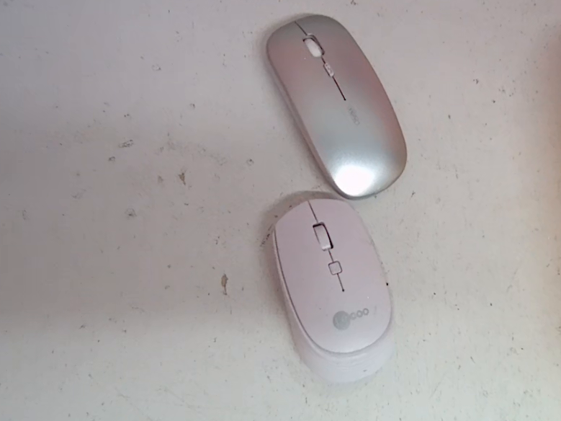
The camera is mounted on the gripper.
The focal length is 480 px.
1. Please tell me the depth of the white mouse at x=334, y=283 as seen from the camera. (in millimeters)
Estimated at 262 millimeters.
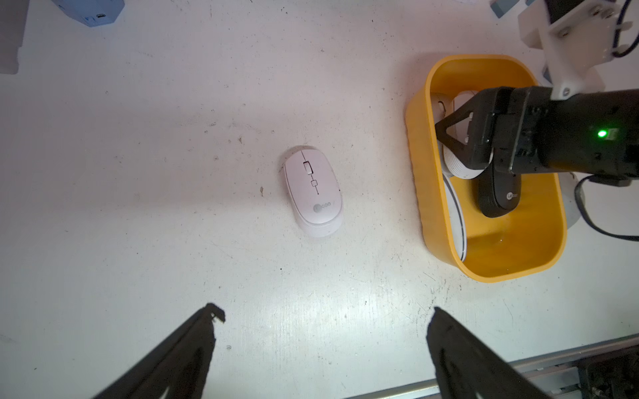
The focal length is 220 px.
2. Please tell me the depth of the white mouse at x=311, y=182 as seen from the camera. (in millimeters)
Estimated at 254 millimeters.
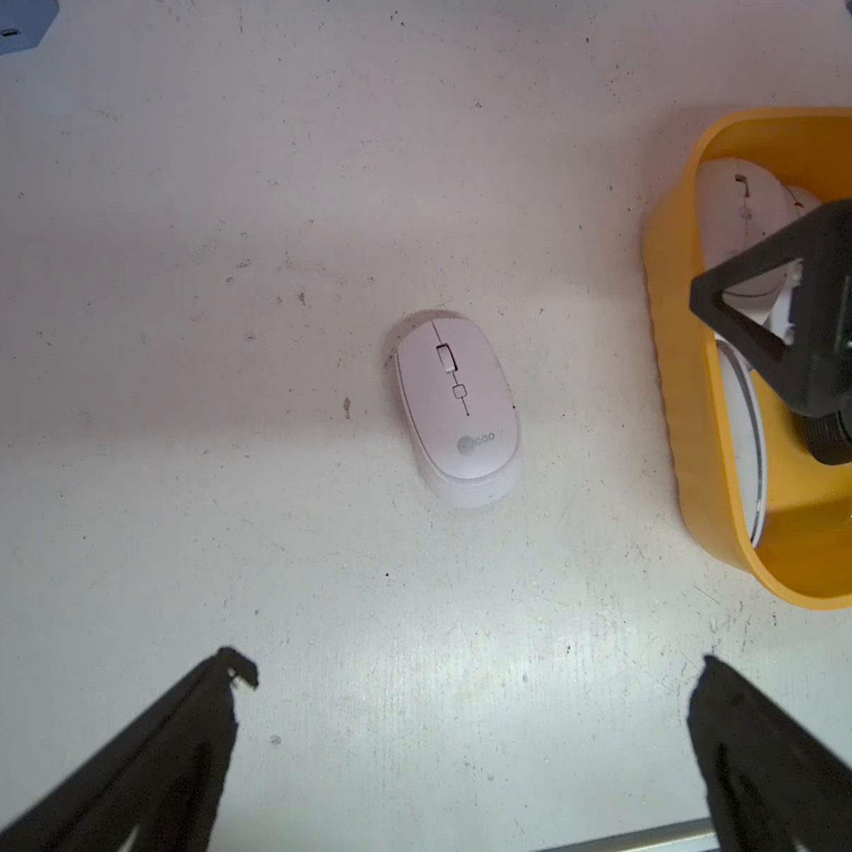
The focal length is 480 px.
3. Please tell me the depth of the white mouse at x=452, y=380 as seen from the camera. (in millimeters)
Estimated at 253 millimeters.
